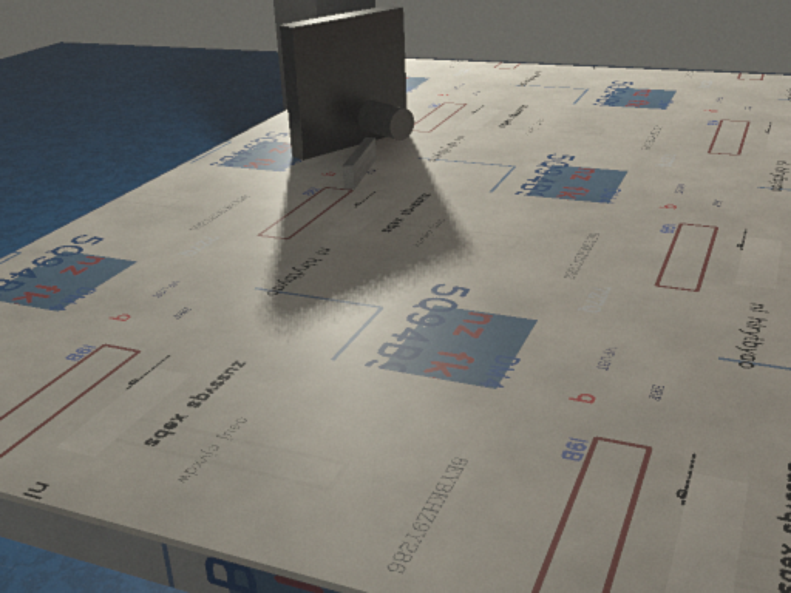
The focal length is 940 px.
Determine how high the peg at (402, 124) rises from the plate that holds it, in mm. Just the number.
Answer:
50
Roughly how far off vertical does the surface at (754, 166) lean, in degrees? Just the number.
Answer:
90
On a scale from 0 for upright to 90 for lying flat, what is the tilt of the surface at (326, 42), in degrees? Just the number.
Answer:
0
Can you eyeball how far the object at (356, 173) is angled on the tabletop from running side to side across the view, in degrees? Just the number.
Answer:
78
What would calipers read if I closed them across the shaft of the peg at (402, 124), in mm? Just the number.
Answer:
32
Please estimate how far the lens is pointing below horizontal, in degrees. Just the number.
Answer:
26
